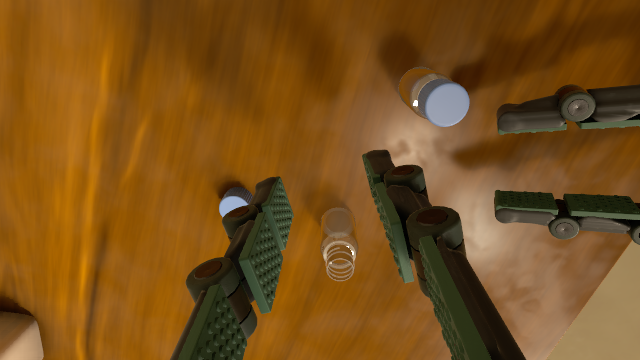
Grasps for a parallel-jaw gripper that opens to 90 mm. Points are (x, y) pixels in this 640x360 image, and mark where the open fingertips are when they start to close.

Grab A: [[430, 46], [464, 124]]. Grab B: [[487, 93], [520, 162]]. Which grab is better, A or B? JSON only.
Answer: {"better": "A", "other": "misses"}

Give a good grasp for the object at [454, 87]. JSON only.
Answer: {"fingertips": [[410, 128], [455, 61]]}

